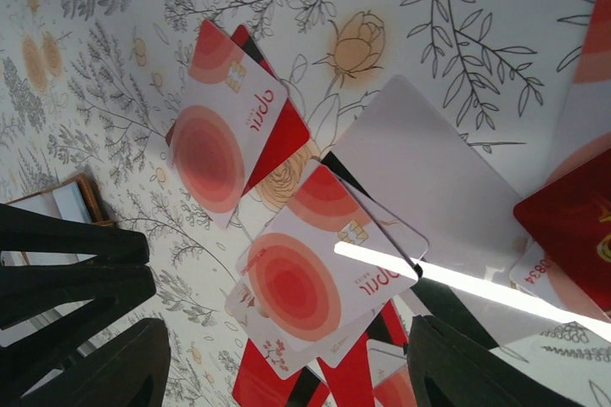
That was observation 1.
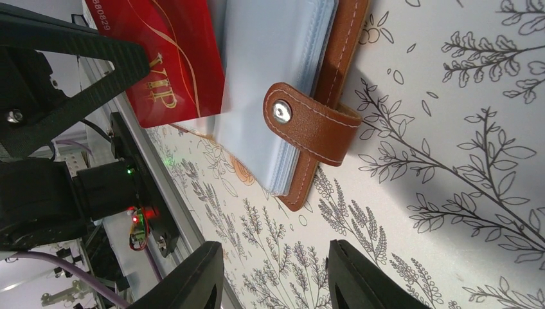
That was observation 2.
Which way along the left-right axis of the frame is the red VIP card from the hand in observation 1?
right
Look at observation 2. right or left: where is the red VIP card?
left
